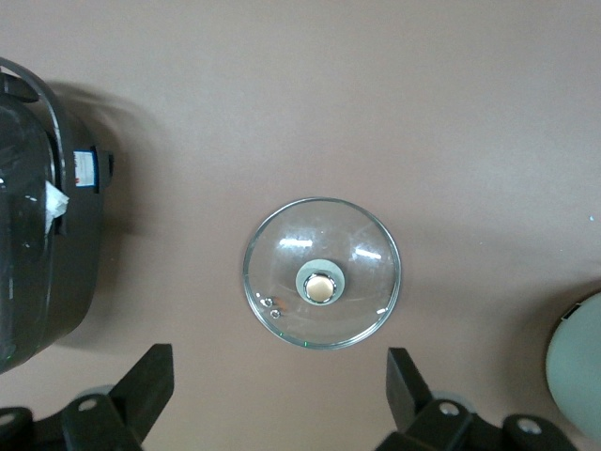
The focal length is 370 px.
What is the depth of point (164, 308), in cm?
58.9
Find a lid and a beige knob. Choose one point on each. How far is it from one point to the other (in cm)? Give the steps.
Lid: pixel (322, 260), depth ≈ 53.4 cm
Beige knob: pixel (320, 287), depth ≈ 50.5 cm
Difference in the image plane ≈ 3.4 cm
Depth difference = 53.4 - 50.5 = 2.9 cm
Total distance = √(difference in the image plane² + depth difference²) = √(3.4² + 2.9²) = 4.5 cm
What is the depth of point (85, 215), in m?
0.474
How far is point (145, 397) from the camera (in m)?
0.124
